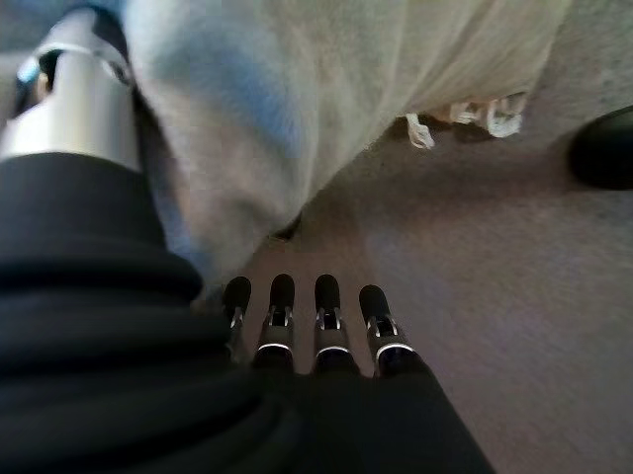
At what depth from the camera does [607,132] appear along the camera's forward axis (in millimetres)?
267

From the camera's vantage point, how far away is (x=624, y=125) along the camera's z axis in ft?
0.85

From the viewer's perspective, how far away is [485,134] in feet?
1.05

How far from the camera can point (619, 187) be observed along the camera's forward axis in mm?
281

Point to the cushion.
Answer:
[326, 99]

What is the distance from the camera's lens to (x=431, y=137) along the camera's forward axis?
1.103ft

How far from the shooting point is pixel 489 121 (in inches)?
11.57
